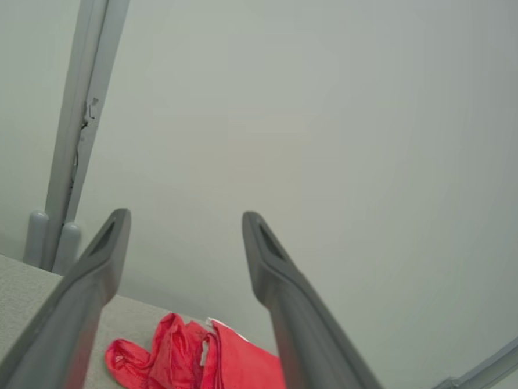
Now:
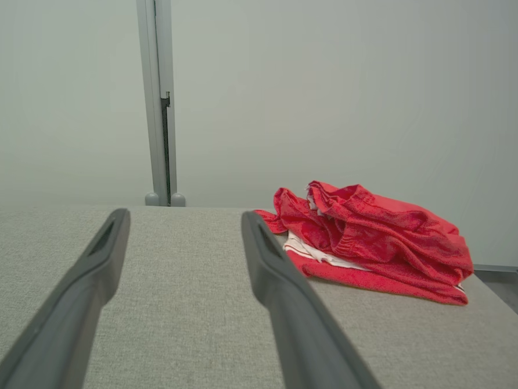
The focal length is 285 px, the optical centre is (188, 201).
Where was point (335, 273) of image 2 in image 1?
out of view
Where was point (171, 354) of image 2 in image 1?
out of view
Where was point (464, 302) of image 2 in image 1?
out of view
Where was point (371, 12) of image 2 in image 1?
[353, 108]
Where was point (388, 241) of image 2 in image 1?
out of view
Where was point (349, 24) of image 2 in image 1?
[326, 110]
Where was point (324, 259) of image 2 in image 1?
out of view
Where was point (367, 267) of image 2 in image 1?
out of view
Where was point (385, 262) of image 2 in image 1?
out of view
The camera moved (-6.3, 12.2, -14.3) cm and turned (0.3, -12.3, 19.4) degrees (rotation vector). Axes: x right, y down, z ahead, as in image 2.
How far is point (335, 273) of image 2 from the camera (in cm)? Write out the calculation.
Same point in image 1: out of view, so can't triangulate
Depth ≈ 30.3 cm
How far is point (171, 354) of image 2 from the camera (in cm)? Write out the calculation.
Same point in image 1: out of view, so can't triangulate
Depth ≈ 23.5 cm
